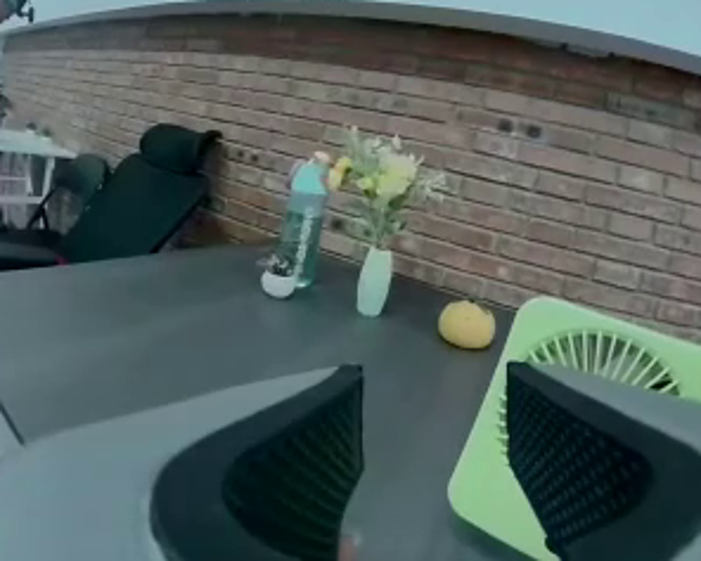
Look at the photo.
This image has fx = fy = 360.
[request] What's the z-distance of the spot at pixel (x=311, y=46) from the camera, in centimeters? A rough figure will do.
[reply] Around 97 centimeters.
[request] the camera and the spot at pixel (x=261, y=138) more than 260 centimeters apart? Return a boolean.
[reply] false
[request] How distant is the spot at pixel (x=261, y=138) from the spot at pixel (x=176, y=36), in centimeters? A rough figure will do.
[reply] About 70 centimeters apart.
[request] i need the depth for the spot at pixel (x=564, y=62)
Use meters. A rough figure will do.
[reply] Roughly 0.66 meters.
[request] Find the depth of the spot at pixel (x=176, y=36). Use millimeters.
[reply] Maybe 1243 millimeters.
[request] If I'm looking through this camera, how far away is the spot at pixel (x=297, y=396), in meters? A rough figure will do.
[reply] I'd estimate 0.11 meters.
